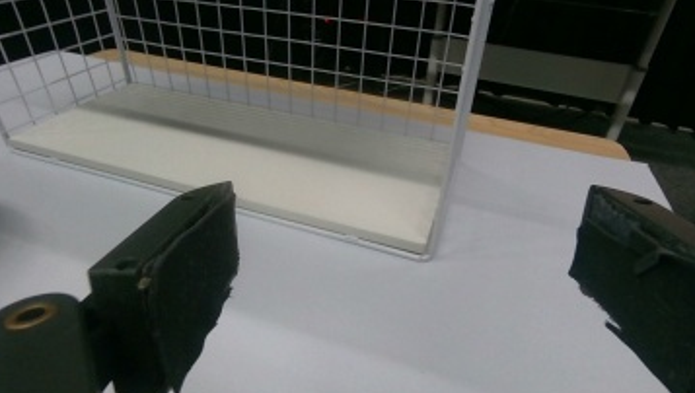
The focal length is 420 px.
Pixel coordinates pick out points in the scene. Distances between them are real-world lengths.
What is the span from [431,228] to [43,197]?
12.19 inches

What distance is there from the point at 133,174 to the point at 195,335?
0.33 m

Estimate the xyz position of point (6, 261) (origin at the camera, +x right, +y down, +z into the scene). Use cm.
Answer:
(-22.7, 4.3, 29.0)

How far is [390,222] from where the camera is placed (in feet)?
1.06

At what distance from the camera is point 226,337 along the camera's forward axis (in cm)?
25.0

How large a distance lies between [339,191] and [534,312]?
0.561 ft

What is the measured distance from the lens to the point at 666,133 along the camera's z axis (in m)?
1.99

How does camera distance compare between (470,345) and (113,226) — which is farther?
(113,226)

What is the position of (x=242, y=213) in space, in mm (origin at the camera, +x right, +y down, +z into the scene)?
(-83, 13, 341)

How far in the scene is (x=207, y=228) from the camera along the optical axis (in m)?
0.09

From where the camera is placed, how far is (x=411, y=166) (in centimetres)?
38.8

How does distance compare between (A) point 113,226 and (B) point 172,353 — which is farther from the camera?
(A) point 113,226

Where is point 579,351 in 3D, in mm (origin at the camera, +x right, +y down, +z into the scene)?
(139, 93, 249)

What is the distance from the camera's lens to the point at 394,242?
1.018 ft

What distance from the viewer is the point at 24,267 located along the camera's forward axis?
0.940 ft

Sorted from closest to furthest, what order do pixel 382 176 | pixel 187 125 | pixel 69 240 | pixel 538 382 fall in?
pixel 538 382, pixel 69 240, pixel 382 176, pixel 187 125

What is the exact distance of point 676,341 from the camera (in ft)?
0.21

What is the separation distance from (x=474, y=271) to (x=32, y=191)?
14.05 inches

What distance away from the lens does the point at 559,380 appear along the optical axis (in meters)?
0.23

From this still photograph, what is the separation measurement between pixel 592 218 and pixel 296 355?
19.7 cm

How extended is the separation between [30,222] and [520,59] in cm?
141.0

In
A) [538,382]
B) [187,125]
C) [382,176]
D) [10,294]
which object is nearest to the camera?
[538,382]

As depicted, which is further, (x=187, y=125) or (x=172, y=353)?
(x=187, y=125)
